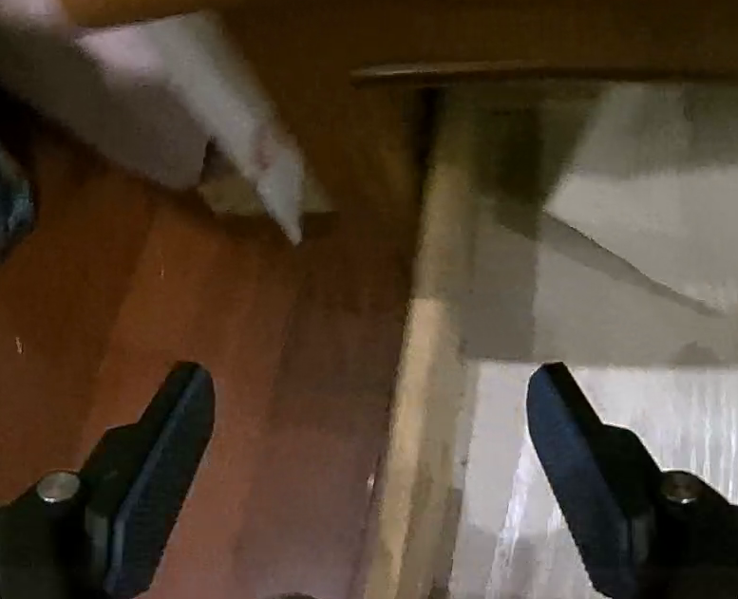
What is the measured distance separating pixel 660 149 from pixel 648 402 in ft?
0.35

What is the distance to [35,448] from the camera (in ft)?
2.03

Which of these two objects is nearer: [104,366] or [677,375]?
[677,375]

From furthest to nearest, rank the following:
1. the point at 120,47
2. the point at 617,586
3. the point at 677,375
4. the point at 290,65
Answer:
1. the point at 120,47
2. the point at 677,375
3. the point at 290,65
4. the point at 617,586

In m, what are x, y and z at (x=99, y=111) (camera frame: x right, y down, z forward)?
(-0.292, -0.194, 0.556)

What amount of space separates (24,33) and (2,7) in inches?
1.52

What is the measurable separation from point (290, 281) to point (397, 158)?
1.362ft

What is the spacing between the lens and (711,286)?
0.23 m

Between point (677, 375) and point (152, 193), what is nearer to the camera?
point (677, 375)

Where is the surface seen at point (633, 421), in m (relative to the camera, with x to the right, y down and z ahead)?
(0.112, 0.055, 0.228)

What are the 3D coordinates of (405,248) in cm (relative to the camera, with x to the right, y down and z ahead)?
(1.6, -2.3, 26.1)

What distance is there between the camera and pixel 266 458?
0.54m

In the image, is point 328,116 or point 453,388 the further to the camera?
point 453,388

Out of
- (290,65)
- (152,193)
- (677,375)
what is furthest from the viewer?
(152,193)

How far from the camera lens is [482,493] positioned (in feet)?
0.77

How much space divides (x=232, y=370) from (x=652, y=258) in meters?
0.46

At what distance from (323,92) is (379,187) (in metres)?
0.06

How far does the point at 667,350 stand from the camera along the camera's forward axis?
0.23 meters

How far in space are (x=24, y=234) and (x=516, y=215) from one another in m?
0.77

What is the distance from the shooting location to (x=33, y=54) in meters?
0.52

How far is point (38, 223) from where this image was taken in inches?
30.45

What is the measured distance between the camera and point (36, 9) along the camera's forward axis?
17.25 inches

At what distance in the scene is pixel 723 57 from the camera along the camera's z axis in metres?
0.12
